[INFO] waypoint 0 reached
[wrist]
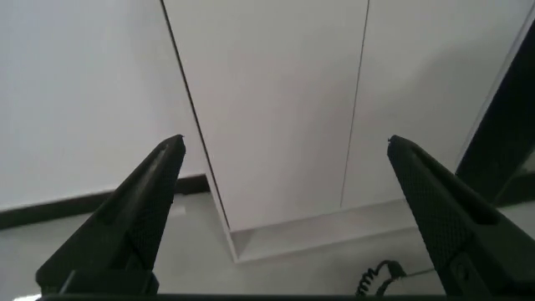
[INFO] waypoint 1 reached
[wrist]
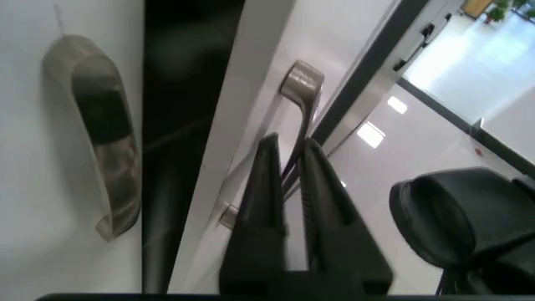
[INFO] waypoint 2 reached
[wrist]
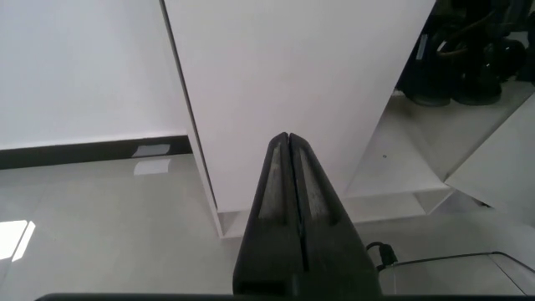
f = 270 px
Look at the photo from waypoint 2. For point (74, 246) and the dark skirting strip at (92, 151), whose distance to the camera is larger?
dark skirting strip at (92, 151)
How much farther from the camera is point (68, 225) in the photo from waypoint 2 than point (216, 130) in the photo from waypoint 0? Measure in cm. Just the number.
18.5
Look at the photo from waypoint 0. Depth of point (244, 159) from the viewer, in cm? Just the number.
36.3
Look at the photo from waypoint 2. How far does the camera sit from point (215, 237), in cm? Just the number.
51.1
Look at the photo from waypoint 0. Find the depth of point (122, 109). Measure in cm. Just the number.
52.8
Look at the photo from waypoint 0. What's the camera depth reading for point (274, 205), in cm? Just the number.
44.5
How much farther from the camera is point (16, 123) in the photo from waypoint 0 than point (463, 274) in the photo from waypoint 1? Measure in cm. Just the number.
29.4
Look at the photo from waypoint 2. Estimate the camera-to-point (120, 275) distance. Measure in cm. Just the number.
45.9
